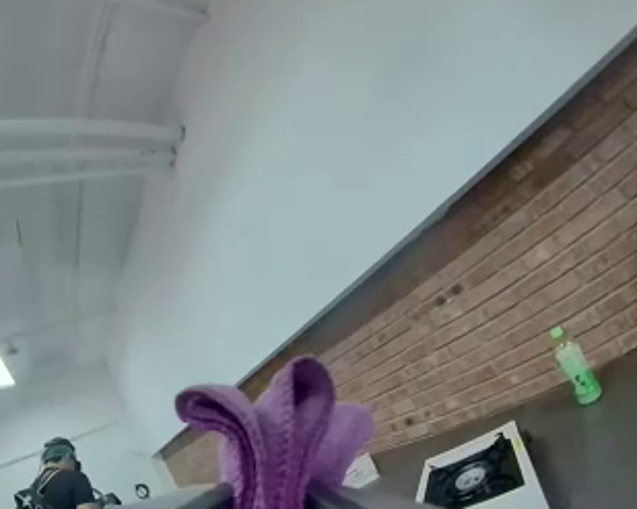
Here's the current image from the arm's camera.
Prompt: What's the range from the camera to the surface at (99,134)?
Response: 146.5 cm

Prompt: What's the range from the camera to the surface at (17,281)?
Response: 200.3 cm

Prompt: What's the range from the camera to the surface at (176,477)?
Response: 314.2 cm

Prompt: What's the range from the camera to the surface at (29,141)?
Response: 121.5 cm

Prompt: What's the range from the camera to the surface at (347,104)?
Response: 111.4 cm

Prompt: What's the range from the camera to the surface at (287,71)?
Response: 126.8 cm

